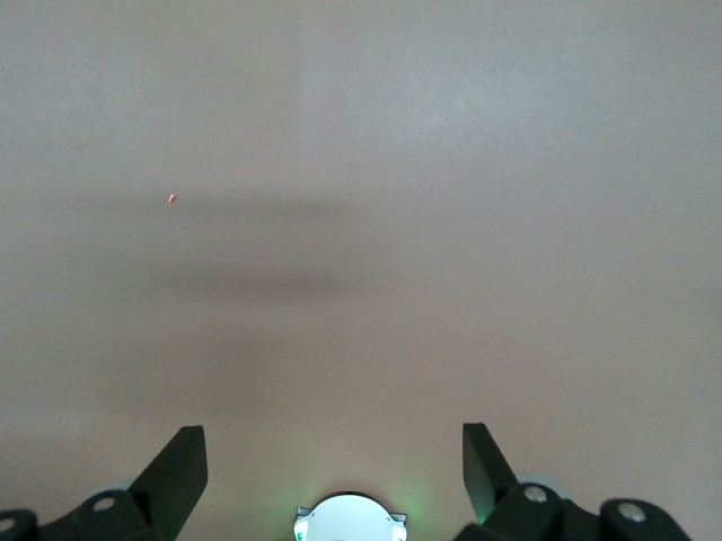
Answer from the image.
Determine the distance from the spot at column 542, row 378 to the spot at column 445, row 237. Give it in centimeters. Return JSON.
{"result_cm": 26.6}
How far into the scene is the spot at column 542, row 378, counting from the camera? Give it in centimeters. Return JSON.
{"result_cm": 65.5}
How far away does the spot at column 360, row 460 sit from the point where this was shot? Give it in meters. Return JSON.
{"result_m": 0.709}
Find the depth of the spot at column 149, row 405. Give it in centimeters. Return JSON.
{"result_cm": 69.1}
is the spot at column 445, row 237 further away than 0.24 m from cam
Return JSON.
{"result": true}
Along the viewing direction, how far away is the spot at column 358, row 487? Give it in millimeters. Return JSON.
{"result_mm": 725}
